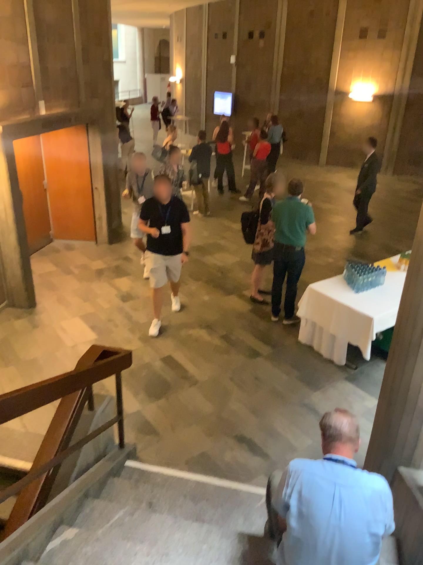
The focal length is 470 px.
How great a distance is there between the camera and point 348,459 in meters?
2.24

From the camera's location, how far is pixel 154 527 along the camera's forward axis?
2.80 m

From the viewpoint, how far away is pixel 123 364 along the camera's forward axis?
3387 millimetres

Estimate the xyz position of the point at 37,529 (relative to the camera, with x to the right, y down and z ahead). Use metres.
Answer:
(-0.91, 1.33, 2.47)

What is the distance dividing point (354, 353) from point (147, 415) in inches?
88.7

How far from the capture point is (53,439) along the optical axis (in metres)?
2.74

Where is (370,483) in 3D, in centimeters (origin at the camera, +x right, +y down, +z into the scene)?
(71, 93, 210)

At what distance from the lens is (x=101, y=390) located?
3768 millimetres

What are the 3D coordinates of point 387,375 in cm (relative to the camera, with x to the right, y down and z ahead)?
(116, 65, 308)

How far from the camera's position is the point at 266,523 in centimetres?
224

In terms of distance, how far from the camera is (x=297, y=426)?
4254mm

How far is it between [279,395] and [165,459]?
138cm

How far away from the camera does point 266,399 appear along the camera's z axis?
459cm

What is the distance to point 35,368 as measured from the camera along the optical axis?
460 cm

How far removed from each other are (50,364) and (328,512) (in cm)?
339

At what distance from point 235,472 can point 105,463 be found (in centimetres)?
104
